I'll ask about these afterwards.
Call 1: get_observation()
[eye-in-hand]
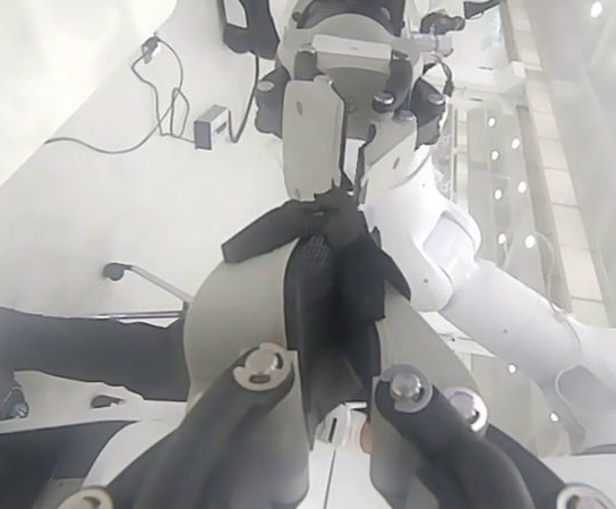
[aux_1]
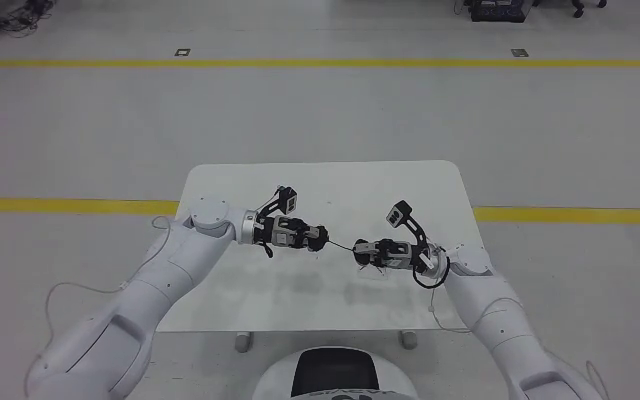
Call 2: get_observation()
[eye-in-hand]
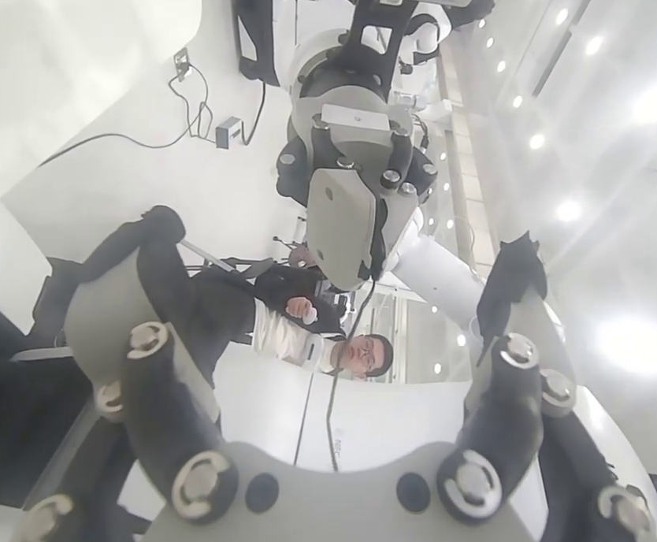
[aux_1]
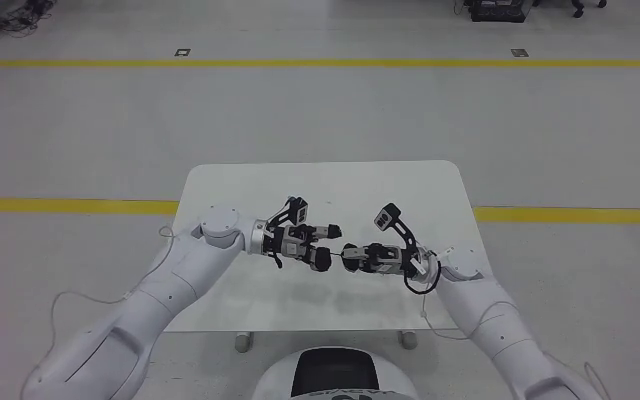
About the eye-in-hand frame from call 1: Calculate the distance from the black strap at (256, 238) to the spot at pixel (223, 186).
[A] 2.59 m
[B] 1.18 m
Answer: [A] 2.59 m
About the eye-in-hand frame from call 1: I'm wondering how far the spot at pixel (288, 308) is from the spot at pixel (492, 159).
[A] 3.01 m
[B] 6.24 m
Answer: [B] 6.24 m
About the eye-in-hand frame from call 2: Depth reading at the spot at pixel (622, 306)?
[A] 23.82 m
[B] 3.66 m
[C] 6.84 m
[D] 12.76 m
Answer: [B] 3.66 m
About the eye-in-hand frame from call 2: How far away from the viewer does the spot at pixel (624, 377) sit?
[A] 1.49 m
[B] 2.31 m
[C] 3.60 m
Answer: [C] 3.60 m
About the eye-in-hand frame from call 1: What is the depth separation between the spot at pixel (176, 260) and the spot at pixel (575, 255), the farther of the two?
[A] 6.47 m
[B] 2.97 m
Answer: [B] 2.97 m
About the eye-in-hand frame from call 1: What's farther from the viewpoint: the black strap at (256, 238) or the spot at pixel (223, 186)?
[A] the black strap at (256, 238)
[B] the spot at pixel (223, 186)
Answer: [B] the spot at pixel (223, 186)
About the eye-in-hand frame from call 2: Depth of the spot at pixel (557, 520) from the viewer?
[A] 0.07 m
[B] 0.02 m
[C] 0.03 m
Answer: [A] 0.07 m
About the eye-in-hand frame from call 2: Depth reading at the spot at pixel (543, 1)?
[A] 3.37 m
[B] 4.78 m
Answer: [B] 4.78 m
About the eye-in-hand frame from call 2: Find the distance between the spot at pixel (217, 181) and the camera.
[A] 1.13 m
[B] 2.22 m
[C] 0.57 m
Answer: [B] 2.22 m
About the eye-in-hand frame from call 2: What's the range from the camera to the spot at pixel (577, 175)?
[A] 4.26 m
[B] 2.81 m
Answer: [A] 4.26 m
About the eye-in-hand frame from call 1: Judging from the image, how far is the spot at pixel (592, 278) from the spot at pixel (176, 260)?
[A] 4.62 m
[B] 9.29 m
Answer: [A] 4.62 m
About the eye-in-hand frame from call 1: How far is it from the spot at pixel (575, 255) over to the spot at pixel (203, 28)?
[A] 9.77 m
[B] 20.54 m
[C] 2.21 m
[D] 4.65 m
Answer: [D] 4.65 m
